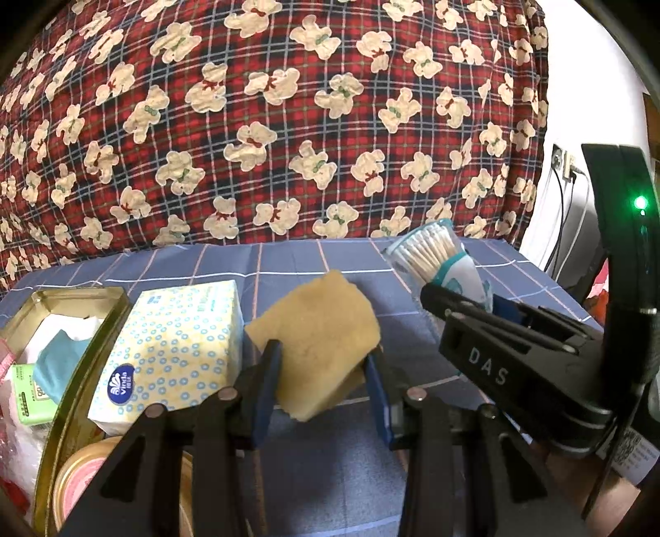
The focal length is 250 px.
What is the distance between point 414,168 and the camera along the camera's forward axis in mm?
374

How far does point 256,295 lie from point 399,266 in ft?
0.52

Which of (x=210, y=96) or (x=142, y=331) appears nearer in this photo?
(x=142, y=331)

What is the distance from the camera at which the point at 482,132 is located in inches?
13.89

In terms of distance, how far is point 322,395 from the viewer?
9.7 cm

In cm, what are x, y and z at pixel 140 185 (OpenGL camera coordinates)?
(-27.1, 14.4, -28.2)

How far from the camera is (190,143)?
0.27 m

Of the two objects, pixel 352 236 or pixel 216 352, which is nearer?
pixel 216 352

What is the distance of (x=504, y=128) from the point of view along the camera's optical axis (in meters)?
0.34

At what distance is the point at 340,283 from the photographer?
13.1 centimetres

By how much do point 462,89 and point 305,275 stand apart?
16.54 inches

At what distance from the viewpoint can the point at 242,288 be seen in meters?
0.28

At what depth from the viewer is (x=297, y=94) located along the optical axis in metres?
0.27

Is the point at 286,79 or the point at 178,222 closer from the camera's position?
the point at 286,79

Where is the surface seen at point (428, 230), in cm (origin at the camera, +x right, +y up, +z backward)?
(8.2, 4.0, -18.0)

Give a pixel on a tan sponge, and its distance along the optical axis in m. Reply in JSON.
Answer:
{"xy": [318, 339], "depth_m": 0.110}

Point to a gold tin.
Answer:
[66, 397]

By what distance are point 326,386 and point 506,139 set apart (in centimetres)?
57.0

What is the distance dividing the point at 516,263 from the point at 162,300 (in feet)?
1.77
